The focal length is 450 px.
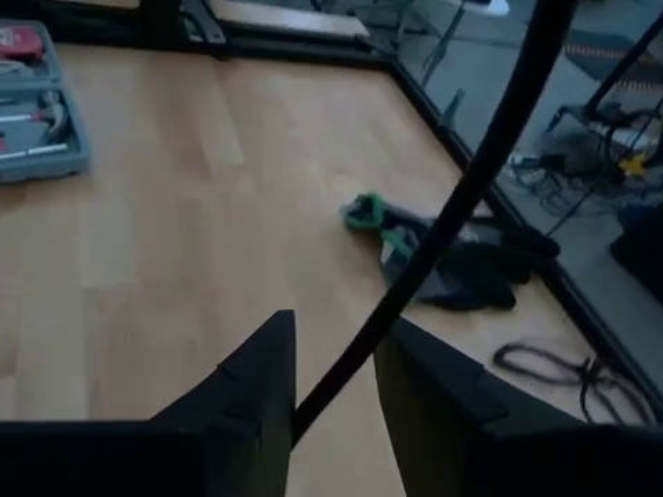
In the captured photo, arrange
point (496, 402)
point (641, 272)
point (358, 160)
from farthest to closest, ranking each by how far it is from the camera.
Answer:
1. point (641, 272)
2. point (358, 160)
3. point (496, 402)

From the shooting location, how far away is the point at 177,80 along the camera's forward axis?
56.9 centimetres

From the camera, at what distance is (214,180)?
1.548 feet

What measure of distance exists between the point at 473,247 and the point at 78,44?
54.5cm

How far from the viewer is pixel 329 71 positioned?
0.714 meters

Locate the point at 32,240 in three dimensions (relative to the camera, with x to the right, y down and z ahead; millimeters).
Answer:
(-251, -6, 354)

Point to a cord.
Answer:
[427, 236]

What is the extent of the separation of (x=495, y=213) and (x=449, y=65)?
114.23 inches

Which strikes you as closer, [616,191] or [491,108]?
[616,191]

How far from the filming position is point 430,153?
25.44 inches

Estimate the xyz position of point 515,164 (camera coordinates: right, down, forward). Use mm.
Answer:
(966, -441, 2455)

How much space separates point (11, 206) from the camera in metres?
0.369

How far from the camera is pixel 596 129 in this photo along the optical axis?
2.766 metres

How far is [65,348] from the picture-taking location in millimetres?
309

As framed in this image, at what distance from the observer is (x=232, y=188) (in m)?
0.473

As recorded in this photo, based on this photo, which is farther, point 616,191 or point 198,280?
point 616,191

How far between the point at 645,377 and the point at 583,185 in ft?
7.714

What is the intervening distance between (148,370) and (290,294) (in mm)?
140
